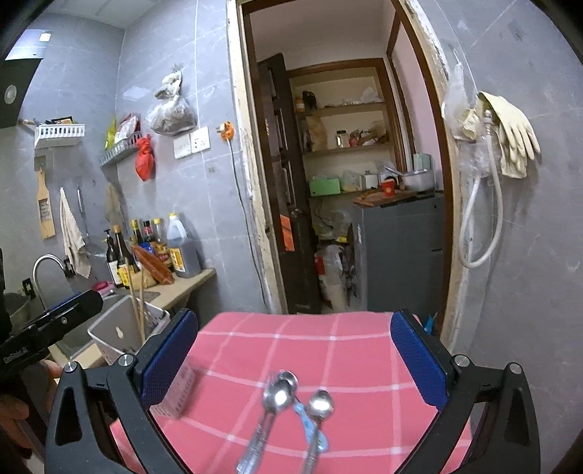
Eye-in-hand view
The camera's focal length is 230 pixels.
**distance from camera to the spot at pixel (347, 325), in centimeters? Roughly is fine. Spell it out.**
Thirty-nine centimetres.

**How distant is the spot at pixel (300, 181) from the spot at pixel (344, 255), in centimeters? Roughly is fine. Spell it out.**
Sixty-four centimetres.

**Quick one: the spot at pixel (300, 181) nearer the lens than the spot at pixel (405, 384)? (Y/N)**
N.

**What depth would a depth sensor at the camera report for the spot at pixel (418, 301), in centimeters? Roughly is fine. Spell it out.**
One hundred seven centimetres.

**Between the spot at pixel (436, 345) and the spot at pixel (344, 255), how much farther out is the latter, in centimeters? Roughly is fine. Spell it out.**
One hundred sixty-four centimetres.

